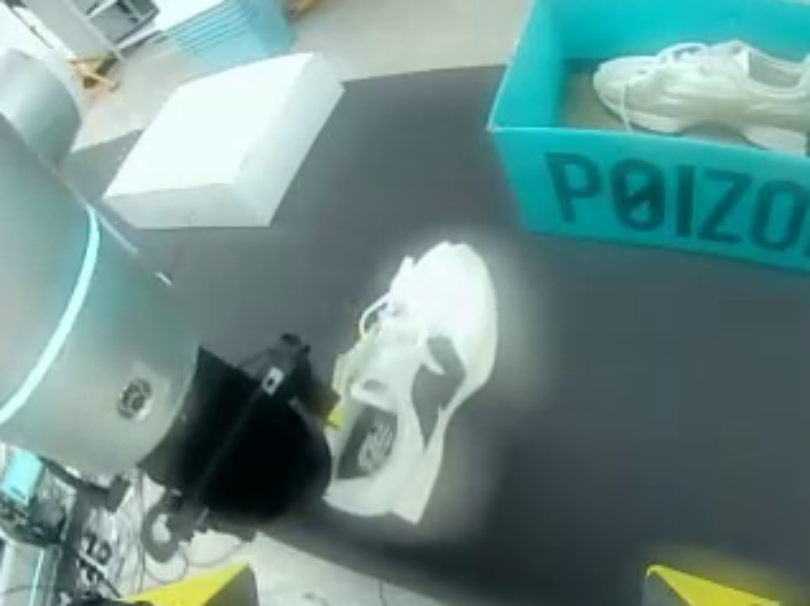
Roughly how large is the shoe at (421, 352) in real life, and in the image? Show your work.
Real size ~ 27.8 cm
Endpoints: (344, 510), (471, 251)
Size in pixels = sqrt((471 - 344)**2 + (510 - 251)**2) = 288 px
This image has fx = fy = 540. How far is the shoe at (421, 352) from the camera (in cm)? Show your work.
Distance from the camera = focal length * real size / size in pixels = 540 * 27.8 / 288 = 52.1 cm
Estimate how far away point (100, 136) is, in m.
3.029
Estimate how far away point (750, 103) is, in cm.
46.6
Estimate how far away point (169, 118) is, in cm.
80.2
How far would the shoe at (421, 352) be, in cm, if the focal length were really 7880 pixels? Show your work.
Distance from the camera = focal length * real size / size in pixels = 7880 * 27.8 / 288 = 760.6 cm
